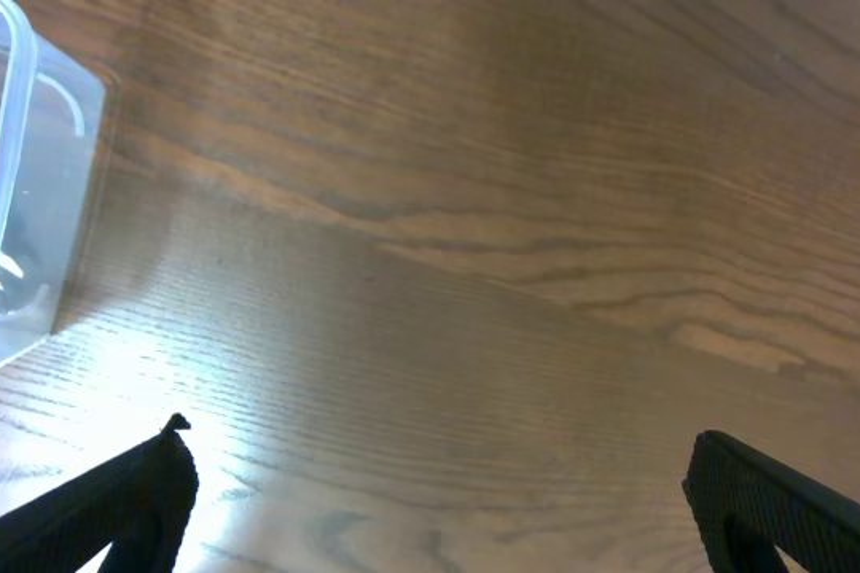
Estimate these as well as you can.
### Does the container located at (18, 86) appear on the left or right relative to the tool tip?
left

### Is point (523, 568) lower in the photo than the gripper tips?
yes

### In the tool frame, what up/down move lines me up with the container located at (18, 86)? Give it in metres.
up by 0.058

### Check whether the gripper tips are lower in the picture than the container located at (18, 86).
yes

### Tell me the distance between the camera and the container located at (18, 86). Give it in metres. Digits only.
0.208

